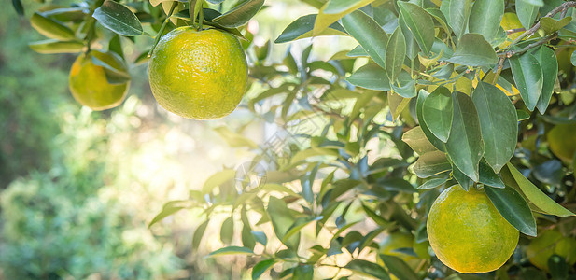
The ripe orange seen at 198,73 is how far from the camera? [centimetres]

roughly 55.5 cm

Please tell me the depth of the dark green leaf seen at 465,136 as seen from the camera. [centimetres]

roughly 50.3 cm

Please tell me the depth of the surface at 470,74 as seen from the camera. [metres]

roughly 0.539 m

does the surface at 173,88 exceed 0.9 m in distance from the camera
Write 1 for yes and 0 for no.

0

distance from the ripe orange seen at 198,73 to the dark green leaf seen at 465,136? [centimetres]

roughly 20.5 cm

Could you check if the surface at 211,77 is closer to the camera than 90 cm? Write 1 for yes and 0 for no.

1

